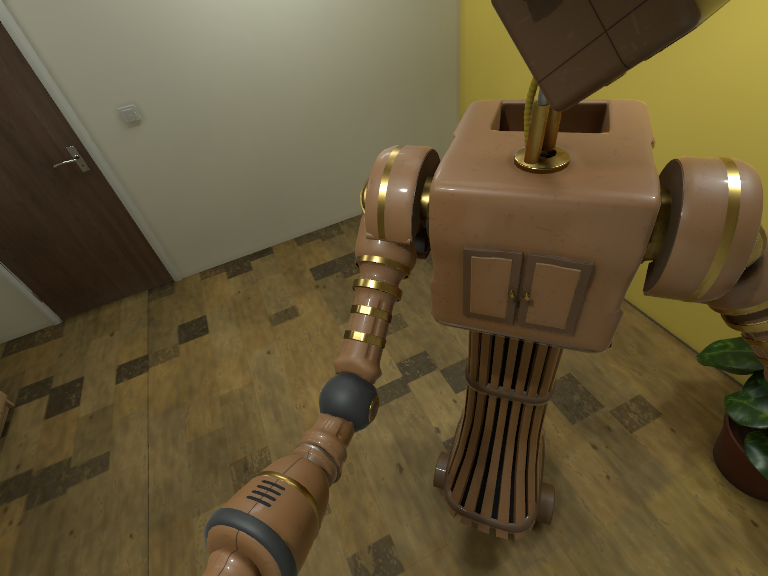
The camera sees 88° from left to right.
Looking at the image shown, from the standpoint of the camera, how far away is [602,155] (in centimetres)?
58.5

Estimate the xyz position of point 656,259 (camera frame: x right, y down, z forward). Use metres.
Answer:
(0.387, -0.040, 0.565)

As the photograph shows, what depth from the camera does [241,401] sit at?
85.04 inches

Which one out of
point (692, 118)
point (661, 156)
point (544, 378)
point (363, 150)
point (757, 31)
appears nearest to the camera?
point (544, 378)

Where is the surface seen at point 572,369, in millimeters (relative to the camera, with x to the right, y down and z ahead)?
(969, 419, 2043)

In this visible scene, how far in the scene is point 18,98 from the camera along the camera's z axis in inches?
80.63

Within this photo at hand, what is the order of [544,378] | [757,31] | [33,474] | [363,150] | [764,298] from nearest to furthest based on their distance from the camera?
[764,298], [544,378], [757,31], [33,474], [363,150]

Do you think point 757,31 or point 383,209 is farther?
point 757,31

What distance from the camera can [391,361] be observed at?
2.22 meters

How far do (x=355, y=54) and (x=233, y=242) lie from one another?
1.58 m

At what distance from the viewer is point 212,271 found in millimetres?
3036

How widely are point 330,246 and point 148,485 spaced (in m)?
1.87

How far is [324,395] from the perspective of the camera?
0.64m

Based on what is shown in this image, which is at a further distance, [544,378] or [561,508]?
[561,508]

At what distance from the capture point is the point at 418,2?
2.56 m

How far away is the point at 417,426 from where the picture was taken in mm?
1928

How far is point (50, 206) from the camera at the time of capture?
7.841 ft

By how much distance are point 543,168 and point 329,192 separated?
2.68 meters

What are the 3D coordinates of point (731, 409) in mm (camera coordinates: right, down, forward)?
(1205, 421, 1378)

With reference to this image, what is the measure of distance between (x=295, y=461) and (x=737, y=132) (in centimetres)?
193.4

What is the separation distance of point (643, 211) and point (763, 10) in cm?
147.0

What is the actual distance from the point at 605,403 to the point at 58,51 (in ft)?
10.54

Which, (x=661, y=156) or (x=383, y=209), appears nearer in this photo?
(x=383, y=209)
